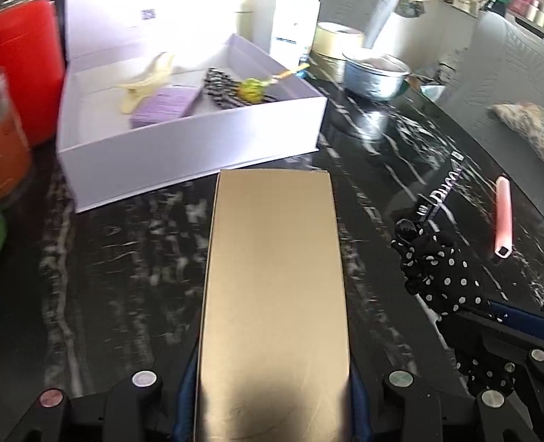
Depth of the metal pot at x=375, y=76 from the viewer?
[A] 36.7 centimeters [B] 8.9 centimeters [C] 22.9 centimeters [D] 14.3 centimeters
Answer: A
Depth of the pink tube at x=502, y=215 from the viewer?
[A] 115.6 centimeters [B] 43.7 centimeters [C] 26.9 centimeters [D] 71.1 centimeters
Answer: C
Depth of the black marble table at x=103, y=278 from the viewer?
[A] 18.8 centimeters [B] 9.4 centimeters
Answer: A
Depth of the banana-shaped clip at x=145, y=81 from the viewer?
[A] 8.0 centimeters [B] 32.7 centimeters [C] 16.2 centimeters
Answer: B
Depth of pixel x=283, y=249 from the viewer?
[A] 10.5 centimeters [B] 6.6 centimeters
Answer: A
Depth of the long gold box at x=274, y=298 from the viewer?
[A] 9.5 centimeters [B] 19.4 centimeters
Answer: A
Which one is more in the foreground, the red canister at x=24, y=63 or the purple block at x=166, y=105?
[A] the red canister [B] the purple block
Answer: A
